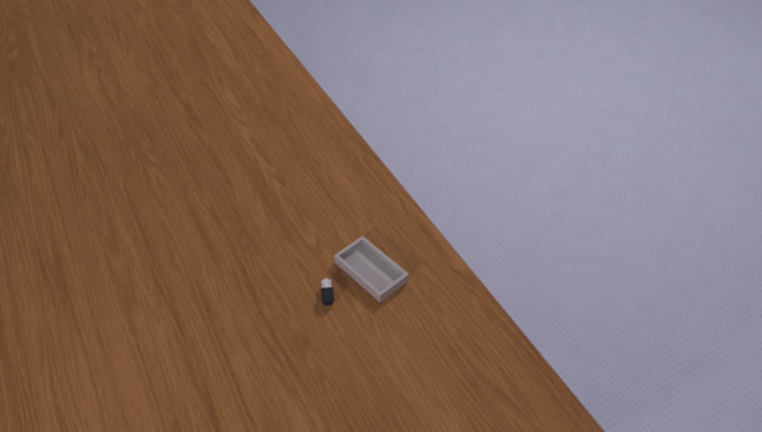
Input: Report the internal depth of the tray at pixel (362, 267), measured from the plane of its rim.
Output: Around 9 mm.
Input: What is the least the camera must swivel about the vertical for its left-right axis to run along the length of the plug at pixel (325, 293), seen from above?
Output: Around 83°.
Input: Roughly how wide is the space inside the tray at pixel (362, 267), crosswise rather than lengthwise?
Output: Around 41 mm.
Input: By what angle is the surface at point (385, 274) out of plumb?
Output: Around 90°.
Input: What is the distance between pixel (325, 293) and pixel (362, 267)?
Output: Around 66 mm.
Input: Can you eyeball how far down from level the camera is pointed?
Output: Around 46°.
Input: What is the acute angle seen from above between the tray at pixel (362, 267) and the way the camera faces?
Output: Around 42°.
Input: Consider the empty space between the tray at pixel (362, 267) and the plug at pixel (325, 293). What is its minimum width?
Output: Around 26 mm.
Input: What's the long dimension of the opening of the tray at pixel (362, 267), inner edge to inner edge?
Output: Around 80 mm.
